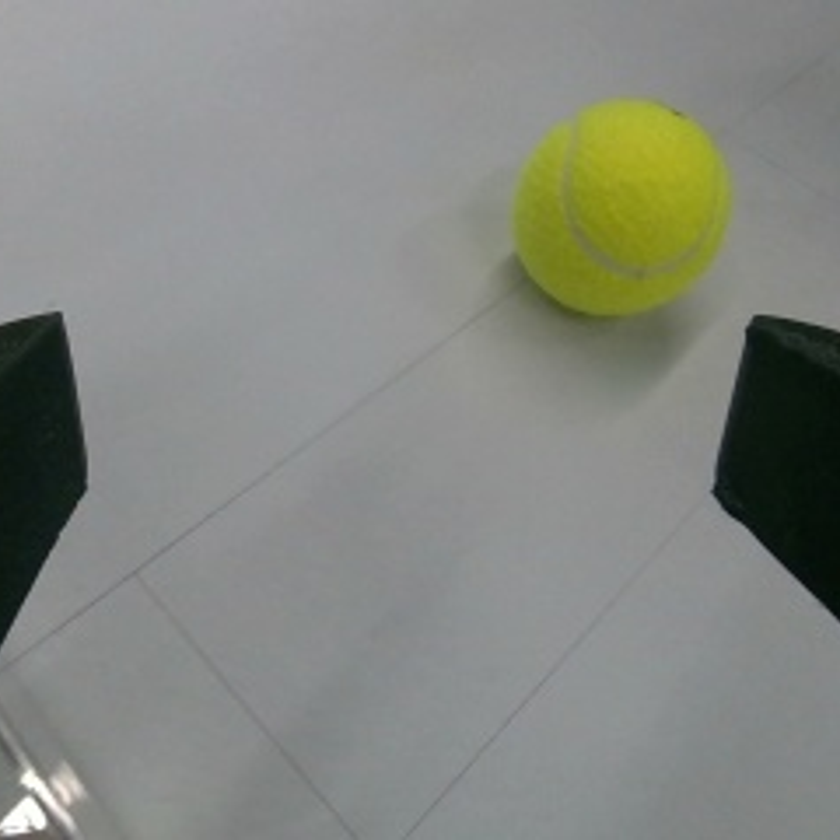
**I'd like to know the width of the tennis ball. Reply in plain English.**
A grasp on the tennis ball requires a jaw opening of about 2.5 inches.

